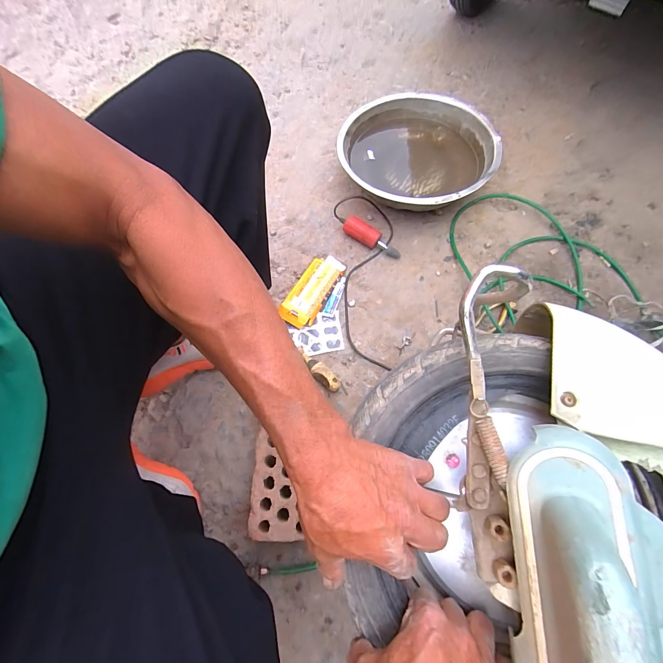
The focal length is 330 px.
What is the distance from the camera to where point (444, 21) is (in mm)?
1303

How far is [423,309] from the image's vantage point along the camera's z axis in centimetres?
74.8

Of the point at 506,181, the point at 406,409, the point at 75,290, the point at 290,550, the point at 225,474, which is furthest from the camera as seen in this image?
the point at 506,181

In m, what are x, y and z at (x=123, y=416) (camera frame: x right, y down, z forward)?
(-0.240, 0.098, 0.378)

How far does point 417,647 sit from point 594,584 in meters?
0.134

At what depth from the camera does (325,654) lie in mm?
513

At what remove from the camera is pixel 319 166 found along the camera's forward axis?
35.24 inches

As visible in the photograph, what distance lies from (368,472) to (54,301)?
37.1 centimetres

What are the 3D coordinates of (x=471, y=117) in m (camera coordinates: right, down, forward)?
(0.375, -0.571, 0.878)

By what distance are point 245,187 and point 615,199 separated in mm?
1040

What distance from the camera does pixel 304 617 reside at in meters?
0.534

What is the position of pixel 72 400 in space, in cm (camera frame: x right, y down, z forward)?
(-28.3, 7.6, 35.9)

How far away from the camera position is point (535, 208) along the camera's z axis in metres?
0.862

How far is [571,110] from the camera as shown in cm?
105.8

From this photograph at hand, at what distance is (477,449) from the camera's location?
268 mm

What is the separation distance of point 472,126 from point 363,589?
1.035 meters

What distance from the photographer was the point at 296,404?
0.238 m

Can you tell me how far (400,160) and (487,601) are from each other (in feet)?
2.979

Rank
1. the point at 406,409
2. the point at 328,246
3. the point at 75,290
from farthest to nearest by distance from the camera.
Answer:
1. the point at 328,246
2. the point at 75,290
3. the point at 406,409

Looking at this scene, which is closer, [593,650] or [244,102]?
[593,650]

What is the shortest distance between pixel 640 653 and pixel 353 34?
1642mm

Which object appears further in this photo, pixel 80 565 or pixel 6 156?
pixel 80 565

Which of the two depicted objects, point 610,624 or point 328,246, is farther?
point 328,246
